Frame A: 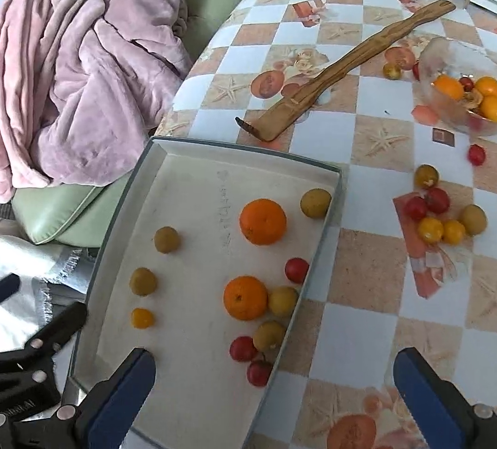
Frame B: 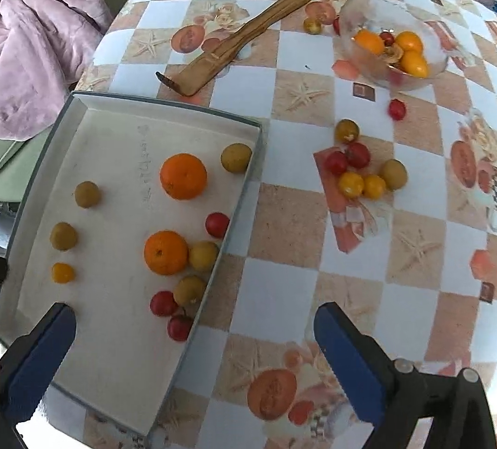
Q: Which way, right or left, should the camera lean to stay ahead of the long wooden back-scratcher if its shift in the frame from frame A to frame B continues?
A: left
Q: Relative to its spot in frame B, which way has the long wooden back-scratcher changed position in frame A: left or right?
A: right
